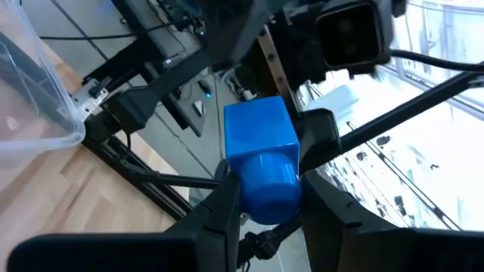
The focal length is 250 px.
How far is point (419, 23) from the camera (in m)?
3.032
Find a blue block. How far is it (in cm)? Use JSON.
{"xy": [262, 163], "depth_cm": 9.9}
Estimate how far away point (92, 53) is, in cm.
208.4
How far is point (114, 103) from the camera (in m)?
0.483
